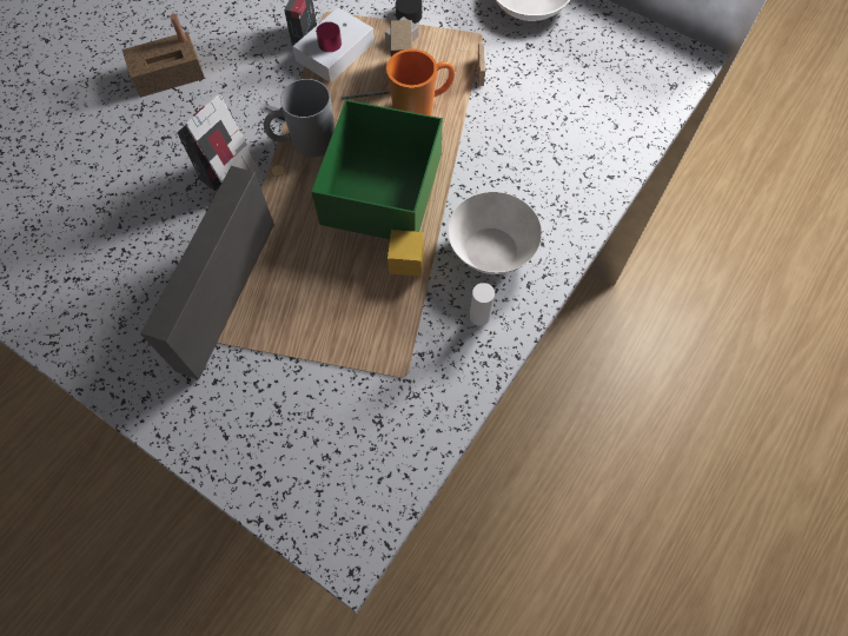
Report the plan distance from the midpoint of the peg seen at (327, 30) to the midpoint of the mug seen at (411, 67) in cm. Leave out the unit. 17.6
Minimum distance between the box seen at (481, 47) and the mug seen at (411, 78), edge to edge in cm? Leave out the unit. 4.9
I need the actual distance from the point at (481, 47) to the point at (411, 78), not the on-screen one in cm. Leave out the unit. 13.4
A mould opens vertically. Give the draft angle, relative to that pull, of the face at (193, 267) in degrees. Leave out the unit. 90
